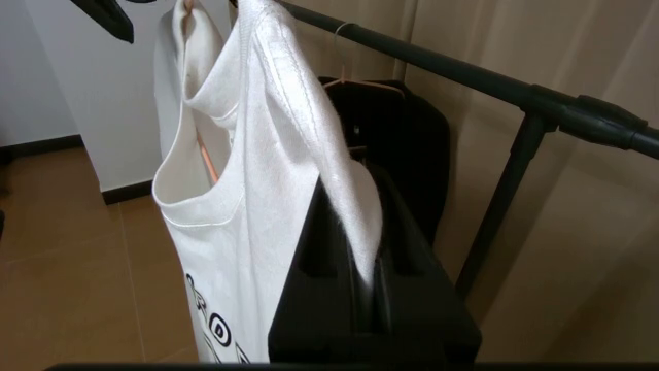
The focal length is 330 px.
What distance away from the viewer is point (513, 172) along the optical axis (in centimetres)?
37.3

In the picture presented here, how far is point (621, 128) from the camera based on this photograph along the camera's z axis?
0.27 meters

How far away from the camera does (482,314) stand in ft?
2.83

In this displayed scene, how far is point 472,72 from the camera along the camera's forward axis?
0.35 m

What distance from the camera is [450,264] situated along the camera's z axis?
89.0 centimetres

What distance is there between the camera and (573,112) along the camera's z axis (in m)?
0.30

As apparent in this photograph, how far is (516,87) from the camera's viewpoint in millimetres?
335
